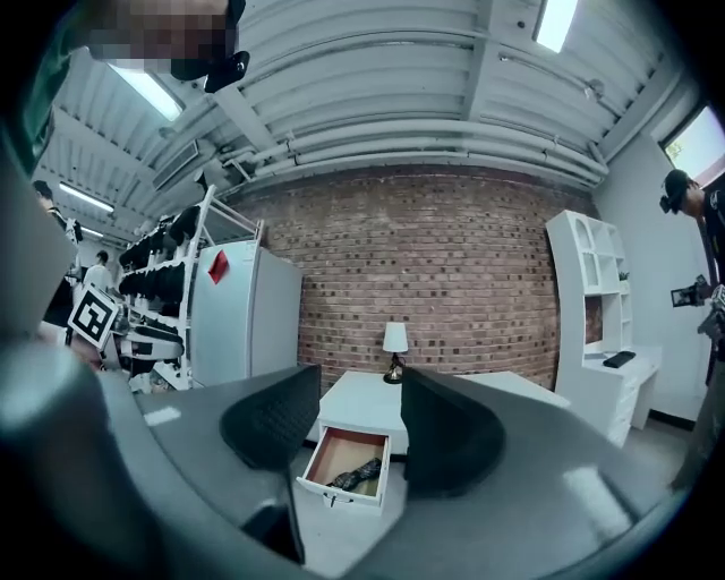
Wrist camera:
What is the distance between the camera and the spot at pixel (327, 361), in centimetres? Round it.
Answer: 121 cm.
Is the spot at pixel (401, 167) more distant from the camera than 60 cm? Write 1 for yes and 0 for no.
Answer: 1
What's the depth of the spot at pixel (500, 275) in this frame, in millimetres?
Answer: 1077 mm.
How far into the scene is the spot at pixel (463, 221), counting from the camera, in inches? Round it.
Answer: 47 in.
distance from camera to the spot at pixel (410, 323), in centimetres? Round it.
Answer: 115 cm.
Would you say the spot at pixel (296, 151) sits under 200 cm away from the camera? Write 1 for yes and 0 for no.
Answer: 1
